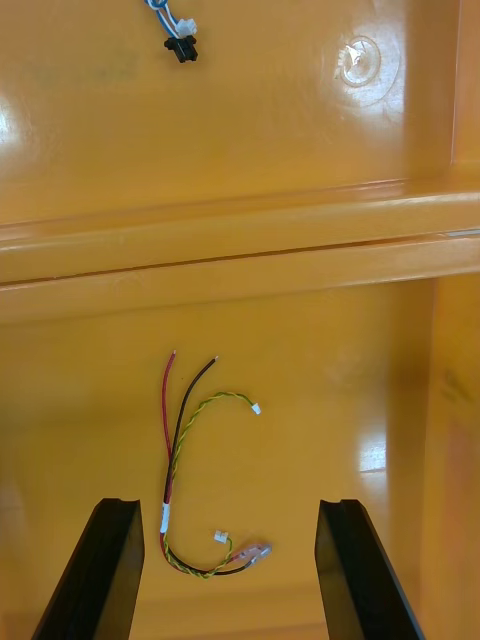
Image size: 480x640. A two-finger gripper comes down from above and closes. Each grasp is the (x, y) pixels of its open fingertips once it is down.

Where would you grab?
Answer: [[141, 54], [222, 34]]

